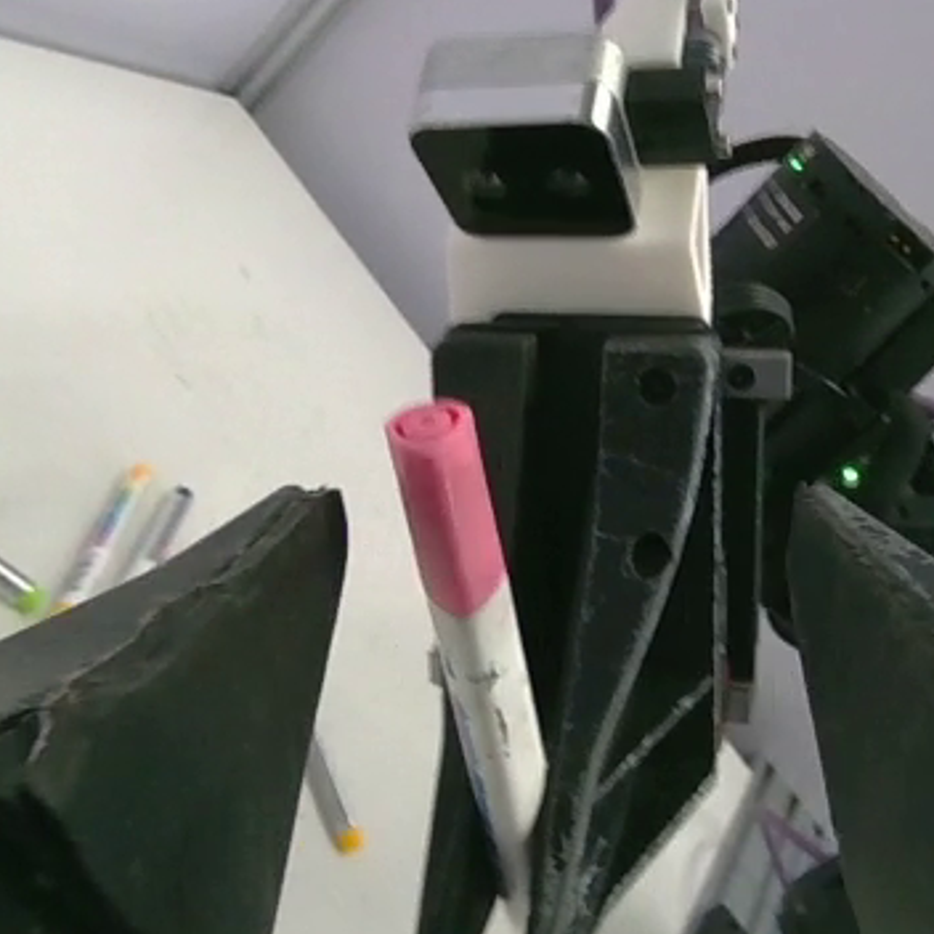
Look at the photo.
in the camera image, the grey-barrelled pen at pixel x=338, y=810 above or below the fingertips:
below
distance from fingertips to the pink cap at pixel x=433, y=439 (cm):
2.5
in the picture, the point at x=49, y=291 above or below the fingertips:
above
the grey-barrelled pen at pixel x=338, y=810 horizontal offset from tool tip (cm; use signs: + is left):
9.8
